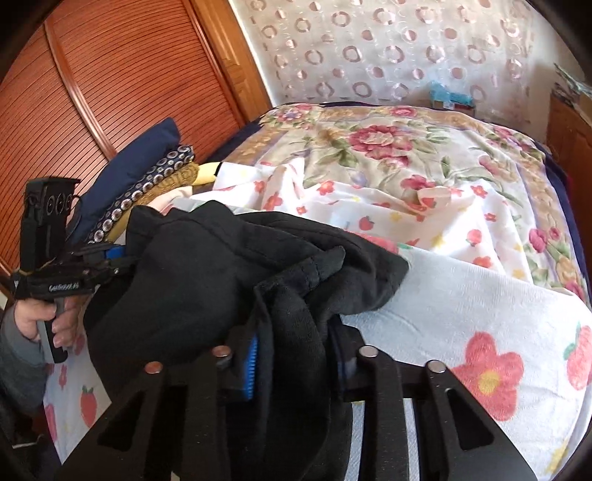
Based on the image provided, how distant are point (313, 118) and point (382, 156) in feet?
1.717

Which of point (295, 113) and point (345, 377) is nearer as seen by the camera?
point (345, 377)

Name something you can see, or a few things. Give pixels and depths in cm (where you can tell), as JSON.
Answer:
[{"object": "black garment", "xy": [207, 273], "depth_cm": 13.3}, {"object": "slatted wooden door", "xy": [92, 93]}]

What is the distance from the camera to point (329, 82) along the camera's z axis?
1.492m

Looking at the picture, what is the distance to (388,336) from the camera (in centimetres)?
11.0

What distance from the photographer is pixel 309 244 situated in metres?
0.133

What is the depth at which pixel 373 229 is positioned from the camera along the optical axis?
0.467 m

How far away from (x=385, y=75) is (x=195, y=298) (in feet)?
6.106

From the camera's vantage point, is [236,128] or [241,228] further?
[236,128]

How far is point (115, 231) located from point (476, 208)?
565 mm

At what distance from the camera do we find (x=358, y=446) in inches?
3.08

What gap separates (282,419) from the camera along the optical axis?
0.082 meters

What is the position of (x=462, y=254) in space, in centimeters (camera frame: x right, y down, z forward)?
(27.2, 0.1, 30.2)

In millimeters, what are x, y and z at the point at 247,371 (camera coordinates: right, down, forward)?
(-16, 40, 70)

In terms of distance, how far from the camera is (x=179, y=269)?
132 mm

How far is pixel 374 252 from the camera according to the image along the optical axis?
134 millimetres

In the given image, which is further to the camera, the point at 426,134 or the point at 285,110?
the point at 285,110

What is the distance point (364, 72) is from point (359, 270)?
6.087ft
